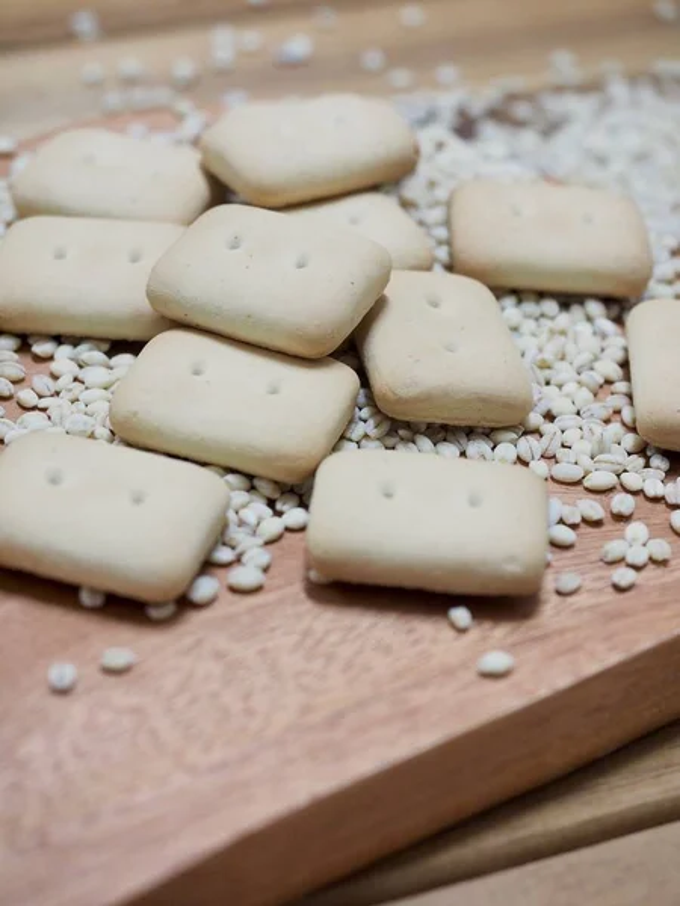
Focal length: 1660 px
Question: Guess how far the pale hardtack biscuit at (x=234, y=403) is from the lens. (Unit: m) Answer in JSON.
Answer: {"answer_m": 0.269}

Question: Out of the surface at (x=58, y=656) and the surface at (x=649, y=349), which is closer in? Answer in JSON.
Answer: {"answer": "surface at (x=58, y=656)"}

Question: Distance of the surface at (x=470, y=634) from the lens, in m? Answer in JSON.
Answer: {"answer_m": 0.255}

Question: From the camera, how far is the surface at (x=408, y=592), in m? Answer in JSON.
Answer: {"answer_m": 0.261}

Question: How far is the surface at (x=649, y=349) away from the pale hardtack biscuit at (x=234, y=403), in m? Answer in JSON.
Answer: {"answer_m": 0.075}

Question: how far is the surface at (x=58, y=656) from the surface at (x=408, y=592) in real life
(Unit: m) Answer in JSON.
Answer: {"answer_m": 0.055}

